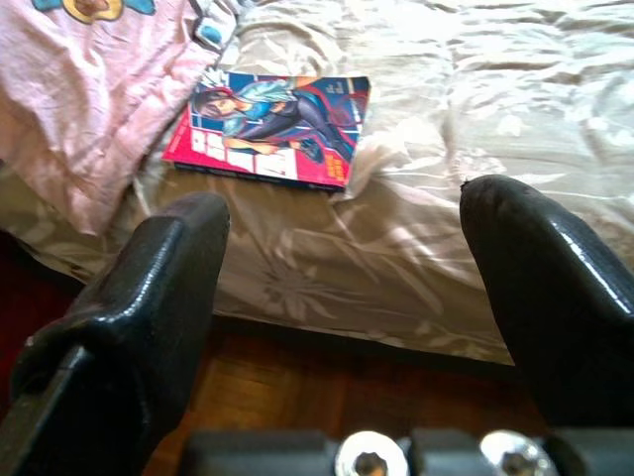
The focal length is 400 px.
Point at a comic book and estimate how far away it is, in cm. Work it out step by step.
Position in the image: (278, 129)
Edges: (186, 110), (359, 135)
Span in pixels = √((359 - 186)² + (135 - 110)²) = 175 px
Physical span ≈ 21.6 cm
Distance = focal length × physical span / span in pixels = 400 × 21.6 / 175 = 49.4 cm
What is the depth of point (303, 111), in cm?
47.1
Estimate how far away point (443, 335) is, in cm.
49.4
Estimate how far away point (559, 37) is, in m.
0.514
